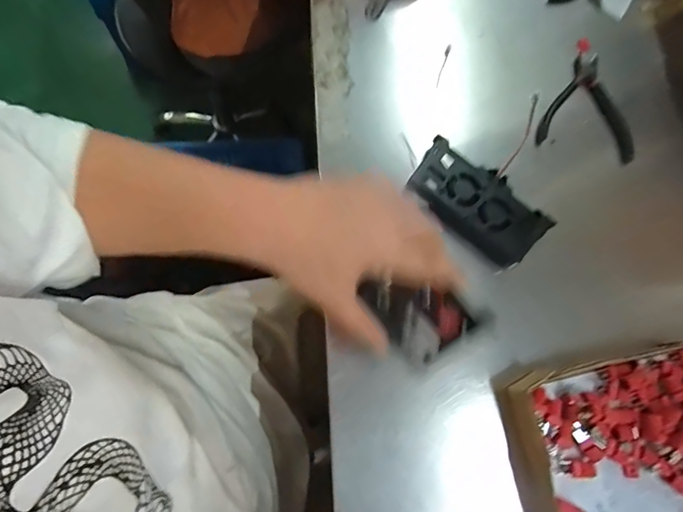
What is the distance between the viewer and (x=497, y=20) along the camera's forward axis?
1.726 ft

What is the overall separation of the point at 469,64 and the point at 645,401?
41.3 centimetres

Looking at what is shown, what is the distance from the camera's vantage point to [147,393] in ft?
0.954

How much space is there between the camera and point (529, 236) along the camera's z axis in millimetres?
404

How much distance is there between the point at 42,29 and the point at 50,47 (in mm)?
64

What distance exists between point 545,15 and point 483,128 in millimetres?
190

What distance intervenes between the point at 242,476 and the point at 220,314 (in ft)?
0.684

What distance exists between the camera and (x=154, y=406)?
0.289m

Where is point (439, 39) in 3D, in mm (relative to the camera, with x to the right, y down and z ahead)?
(120, -265, 496)

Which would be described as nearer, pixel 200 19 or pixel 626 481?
pixel 626 481

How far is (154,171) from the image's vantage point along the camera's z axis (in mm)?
287

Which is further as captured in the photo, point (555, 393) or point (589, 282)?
point (589, 282)

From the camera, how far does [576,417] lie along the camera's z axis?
368mm

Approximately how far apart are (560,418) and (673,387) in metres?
0.118

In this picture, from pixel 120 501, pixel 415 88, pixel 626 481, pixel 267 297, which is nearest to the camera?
pixel 120 501

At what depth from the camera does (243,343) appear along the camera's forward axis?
1.651 feet

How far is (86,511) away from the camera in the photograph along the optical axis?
8.15 inches

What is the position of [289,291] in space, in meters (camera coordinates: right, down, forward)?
(-0.069, 0.046, 0.531)

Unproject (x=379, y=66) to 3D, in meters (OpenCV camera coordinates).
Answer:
(0.045, -0.222, 0.473)

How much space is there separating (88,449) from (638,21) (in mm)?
881

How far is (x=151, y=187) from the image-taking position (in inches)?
11.30

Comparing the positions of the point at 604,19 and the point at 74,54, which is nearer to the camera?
the point at 604,19

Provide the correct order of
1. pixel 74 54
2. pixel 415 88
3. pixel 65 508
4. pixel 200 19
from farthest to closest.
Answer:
pixel 74 54, pixel 200 19, pixel 415 88, pixel 65 508
